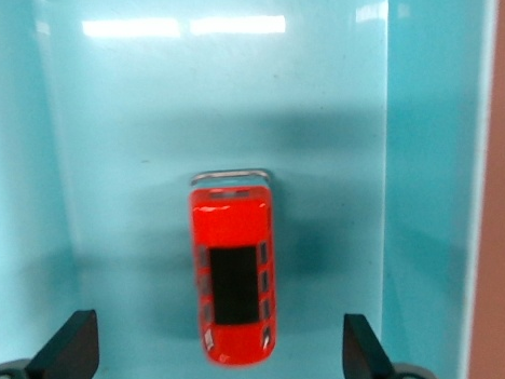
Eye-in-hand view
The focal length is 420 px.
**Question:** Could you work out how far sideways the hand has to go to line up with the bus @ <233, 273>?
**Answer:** Right: 0.1 cm.

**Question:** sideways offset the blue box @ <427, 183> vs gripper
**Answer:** Right: 11.0 cm.

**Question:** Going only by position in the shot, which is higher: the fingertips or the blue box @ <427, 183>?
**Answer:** The blue box @ <427, 183>.

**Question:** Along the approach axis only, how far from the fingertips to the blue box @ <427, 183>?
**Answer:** 7.4 cm.

